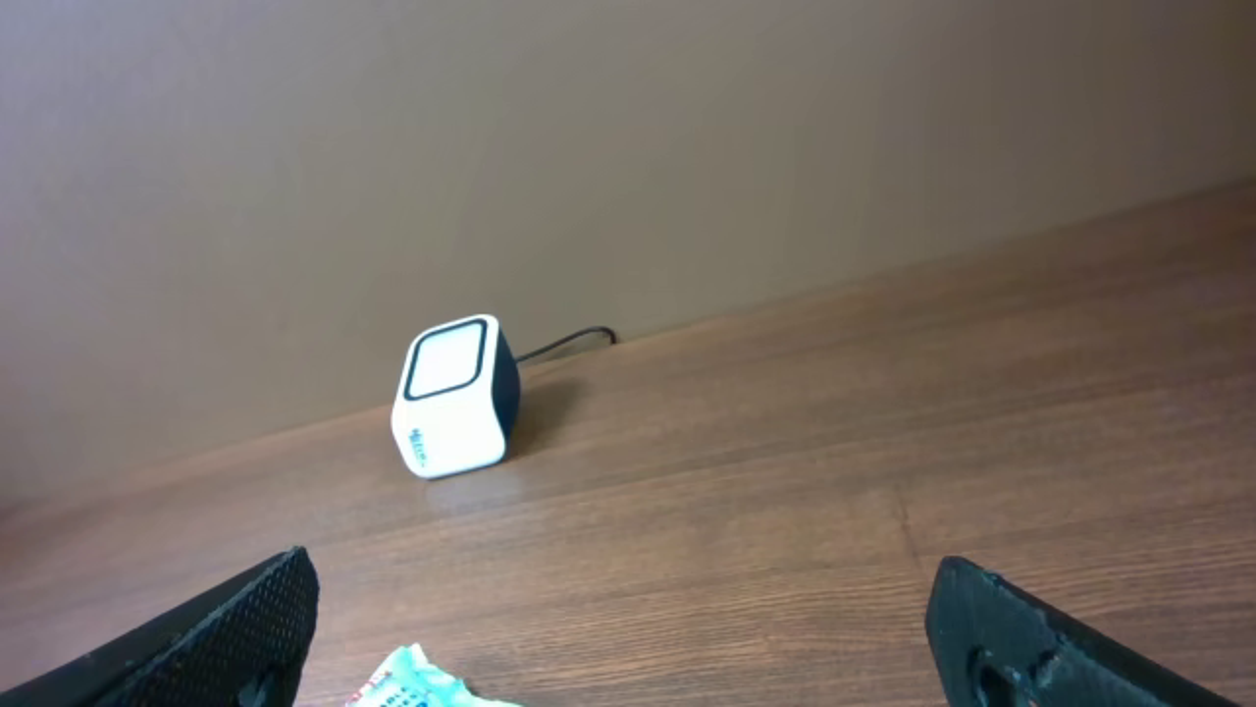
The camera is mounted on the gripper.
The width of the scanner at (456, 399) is 4 inches.
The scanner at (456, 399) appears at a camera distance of 20 inches.
